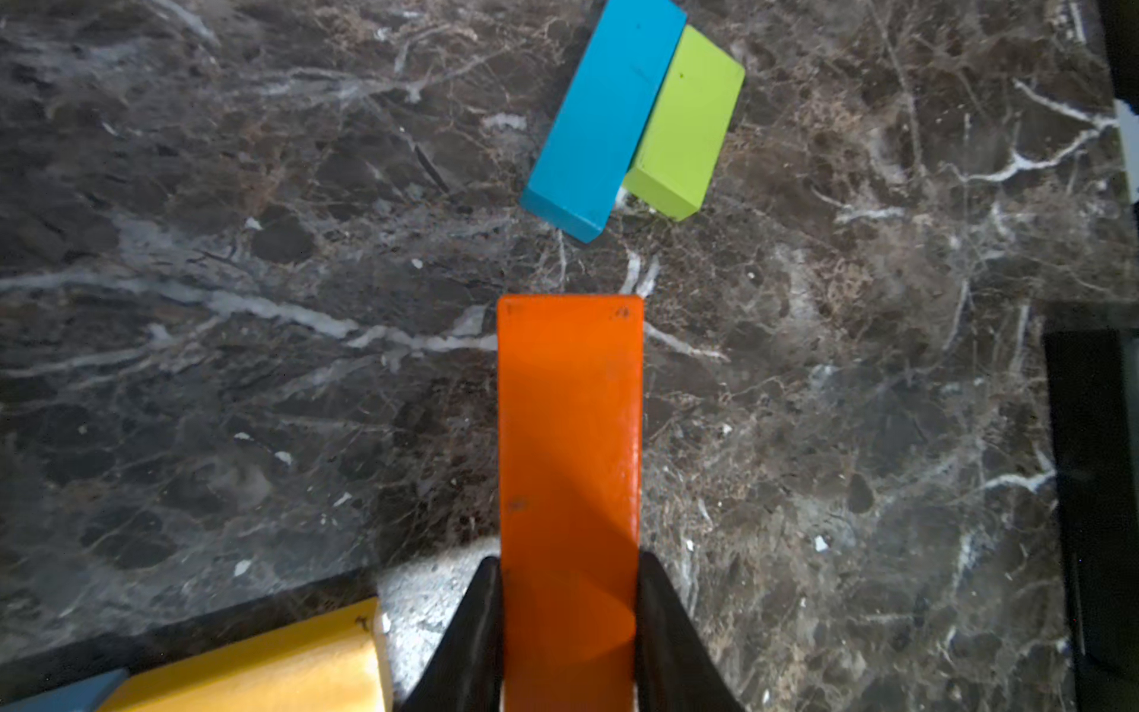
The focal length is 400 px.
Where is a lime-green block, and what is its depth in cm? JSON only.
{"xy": [684, 124], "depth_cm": 14.9}
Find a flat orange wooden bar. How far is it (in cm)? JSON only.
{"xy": [570, 431], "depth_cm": 8.0}
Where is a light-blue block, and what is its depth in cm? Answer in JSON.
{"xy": [601, 117], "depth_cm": 13.8}
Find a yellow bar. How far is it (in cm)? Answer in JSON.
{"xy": [258, 671], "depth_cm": 9.9}
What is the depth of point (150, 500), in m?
0.11
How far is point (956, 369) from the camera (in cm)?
20.9
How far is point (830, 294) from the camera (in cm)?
18.5
